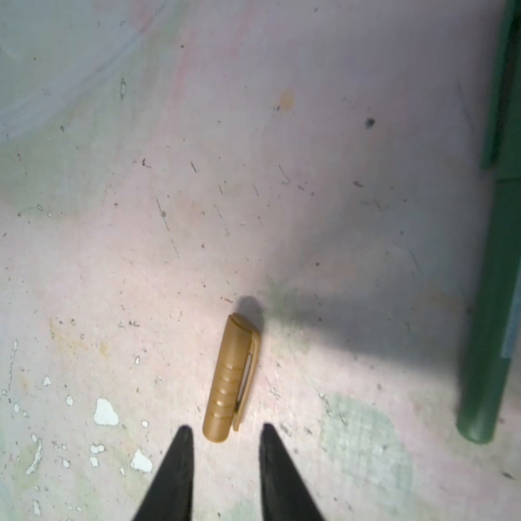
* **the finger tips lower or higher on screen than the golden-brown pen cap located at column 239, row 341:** lower
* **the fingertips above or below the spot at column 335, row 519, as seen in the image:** above
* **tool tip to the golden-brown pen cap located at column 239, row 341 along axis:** 4 centimetres
